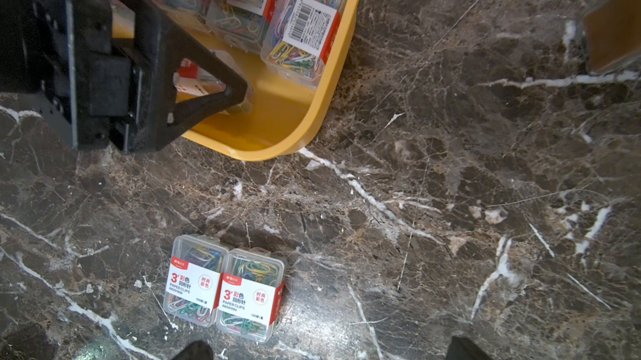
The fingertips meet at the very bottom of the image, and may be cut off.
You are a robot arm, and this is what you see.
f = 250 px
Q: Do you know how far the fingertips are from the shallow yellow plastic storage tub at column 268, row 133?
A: Approximately 17.8 cm
